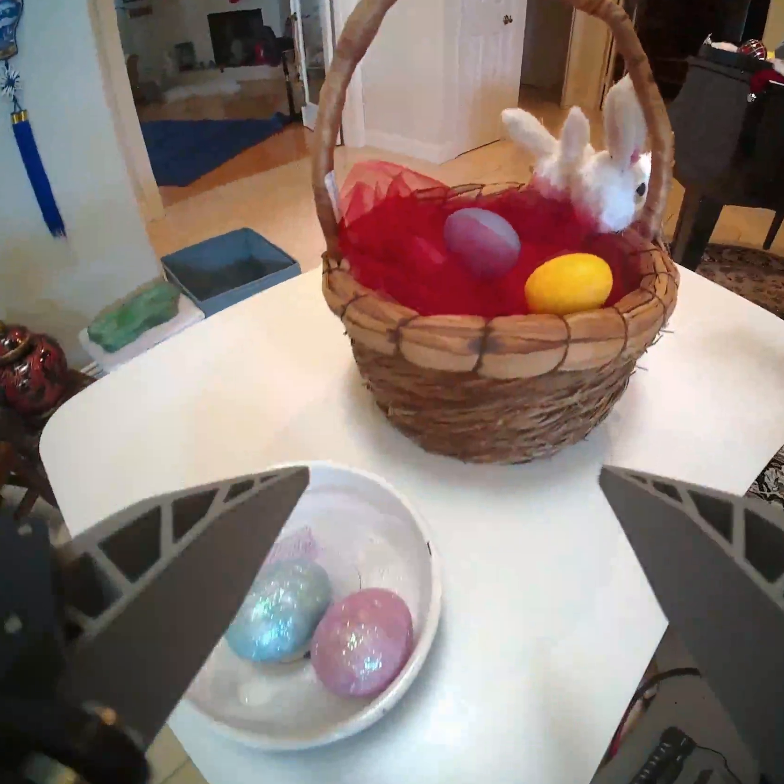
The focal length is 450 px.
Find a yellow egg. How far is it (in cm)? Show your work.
Position in the image: (568, 281)
Edge pixels: (524, 291), (612, 276)
Size in pixels = √((612 - 524)² + (291 - 276)²) = 89 px
Real size ≈ 5.0 cm
Depth = focal length × real size / size in pixels = 450 × 5.0 / 89 = 25.3 cm
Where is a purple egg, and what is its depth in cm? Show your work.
Position in the image: (481, 242)
Edge pixels: (454, 212), (510, 268)
Size in pixels = √((510 - 454)² + (268 - 212)²) = 79 px
Real size ≈ 5.0 cm
Depth = focal length × real size / size in pixels = 450 × 5.0 / 79 = 28.5 cm
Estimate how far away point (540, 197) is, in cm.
35.6
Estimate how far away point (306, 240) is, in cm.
221.4
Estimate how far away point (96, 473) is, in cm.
29.2
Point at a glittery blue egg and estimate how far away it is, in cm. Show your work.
Position in the image: (278, 610)
Edge pixels: (254, 662), (312, 561)
Size in pixels = √((312 - 254)² + (662 - 561)²) = 116 px
Real size ≈ 5.1 cm
Depth = focal length × real size / size in pixels = 450 × 5.1 / 116 = 19.8 cm
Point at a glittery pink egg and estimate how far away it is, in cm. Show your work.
Position in the image: (362, 640)
Edge pixels: (332, 692), (395, 591)
Size in pixels = √((395 - 332)² + (692 - 591)²) = 119 px
Real size ≈ 4.9 cm
Depth = focal length × real size / size in pixels = 450 × 4.9 / 119 = 18.5 cm
